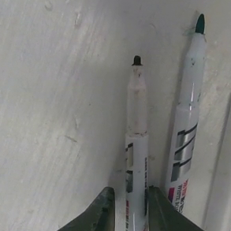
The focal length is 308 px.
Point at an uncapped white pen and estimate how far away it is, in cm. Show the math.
Pixel: (134, 140)
Opposite edges: (125, 180), (147, 180)
Apparent span = 147 - 125 = 22 px
True span: about 1.0 cm
Depth = focal length * true span / apparent span = 308 * 1.0 / 22 = 14.0 cm
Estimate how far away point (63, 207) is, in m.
0.15
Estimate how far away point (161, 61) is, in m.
0.13
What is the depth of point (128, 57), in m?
0.12
